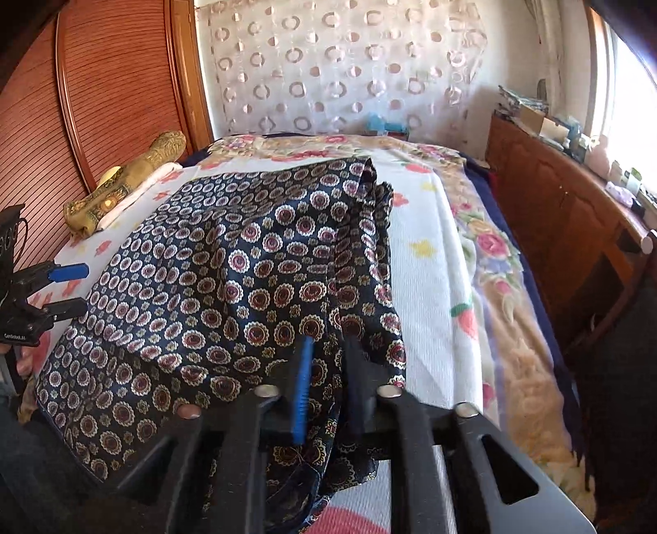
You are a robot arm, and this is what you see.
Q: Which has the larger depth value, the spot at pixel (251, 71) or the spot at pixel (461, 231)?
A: spot at pixel (251, 71)
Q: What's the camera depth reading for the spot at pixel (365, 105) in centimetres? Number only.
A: 161
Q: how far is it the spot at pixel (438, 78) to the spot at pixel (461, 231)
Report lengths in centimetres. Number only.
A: 149
